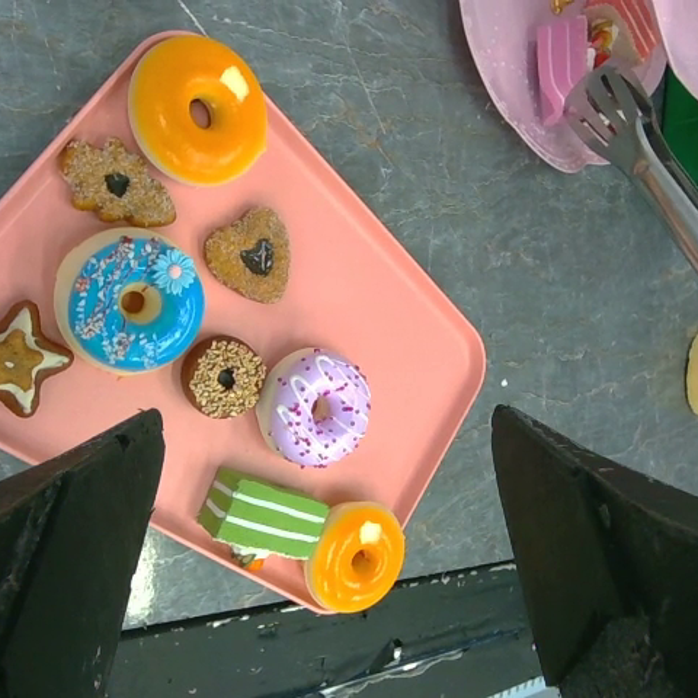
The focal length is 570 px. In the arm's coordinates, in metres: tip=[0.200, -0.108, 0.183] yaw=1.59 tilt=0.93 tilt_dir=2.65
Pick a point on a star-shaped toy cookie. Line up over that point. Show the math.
Star-shaped toy cookie: at (9, 356)
Spot straight below the gripper: (157, 370)
Gap right in the image ≈ -0.062 m
Gap up in the image ≈ 0.009 m
Image right, in the arm's axes = (cos(yaw), sin(yaw)) = (cos(1.59), sin(1.59)) = (-0.019, 1.000)
Image up, in the arm's axes = (-sin(yaw), cos(yaw)) = (-1.000, -0.019)
Move = gap right × image right + gap up × image up = -0.062 × (-0.019, 1.000) + 0.009 × (-1.000, -0.019) = (-0.008, -0.062) m
New position = tip + move = (0.200, -0.108) + (-0.008, -0.062) = (0.192, -0.170) m
Distance to move = √((-0.008)² + (-0.062)²) = 0.063 m
Lined up before the move (within 0.02 m)? 0.063 ≥ 0.02, so no
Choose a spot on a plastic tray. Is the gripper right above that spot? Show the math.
Plastic tray: at (361, 301)
Spot straight below the gripper: (157, 370)
Gap right in the image ≈ 0.140 m
Gap up in the image ≈ 0.032 m
Image right, in the arm's axes = (cos(yaw), sin(yaw)) = (cos(1.59), sin(1.59)) = (-0.019, 1.000)
Image up, in the arm's axes = (-sin(yaw), cos(yaw)) = (-1.000, -0.019)
Move = gap right × image right + gap up × image up = 0.140 × (-0.019, 1.000) + 0.032 × (-1.000, -0.019) = (-0.035, 0.139) m
New position = tip + move = (0.200, -0.108) + (-0.035, 0.139) = (0.165, 0.031) m
Distance to move = √((-0.035)² + 0.139²) = 0.143 m
Lined up (within 0.02 m)? 0.143 ≥ 0.02, so no
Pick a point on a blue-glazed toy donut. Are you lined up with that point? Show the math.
Blue-glazed toy donut: at (128, 297)
Spot straight below the gripper: (157, 370)
Gap right in the image ≈ -0.009 m
Gap up in the image ≈ 0.035 m
Image right, in the arm's axes = (cos(yaw), sin(yaw)) = (cos(1.59), sin(1.59)) = (-0.019, 1.000)
Image up, in the arm's axes = (-sin(yaw), cos(yaw)) = (-1.000, -0.019)
Move = gap right × image right + gap up × image up = -0.009 × (-0.019, 1.000) + 0.035 × (-1.000, -0.019) = (-0.035, -0.010) m
New position = tip + move = (0.200, -0.108) + (-0.035, -0.010) = (0.165, -0.118) m
Distance to move = √((-0.035)² + (-0.010)²) = 0.036 m
Lined up (within 0.02 m)? 0.036 ≥ 0.02, so no
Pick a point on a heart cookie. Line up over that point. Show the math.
Heart cookie: at (247, 250)
Spot straight below the gripper: (157, 370)
Gap right in the image ≈ 0.055 m
Gap up in the image ≈ 0.060 m
Image right, in the arm's axes = (cos(yaw), sin(yaw)) = (cos(1.59), sin(1.59)) = (-0.019, 1.000)
Image up, in the arm's axes = (-sin(yaw), cos(yaw)) = (-1.000, -0.019)
Move = gap right × image right + gap up × image up = 0.055 × (-0.019, 1.000) + 0.060 × (-1.000, -0.019) = (-0.061, 0.054) m
New position = tip + move = (0.200, -0.108) + (-0.061, 0.054) = (0.139, -0.054) m
Distance to move = √((-0.061)² + 0.054²) = 0.081 m
Lined up before the move (within 0.02 m)? 0.081 ≥ 0.02, so no
